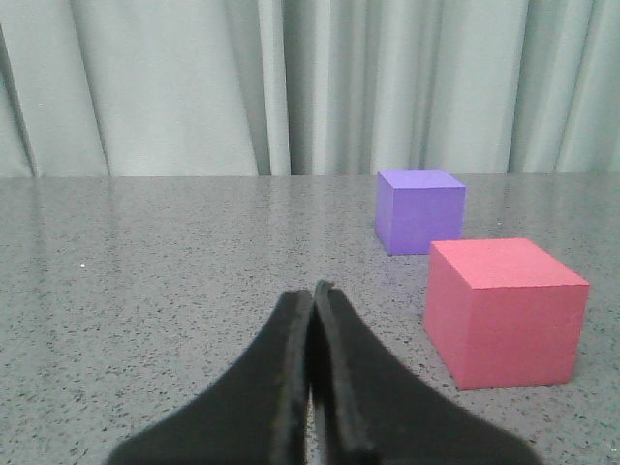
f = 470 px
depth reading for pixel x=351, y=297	333mm
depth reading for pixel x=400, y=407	67mm
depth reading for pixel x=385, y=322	304mm
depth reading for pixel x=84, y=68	598mm
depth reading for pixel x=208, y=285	351mm
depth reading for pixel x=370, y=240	432mm
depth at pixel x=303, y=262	390mm
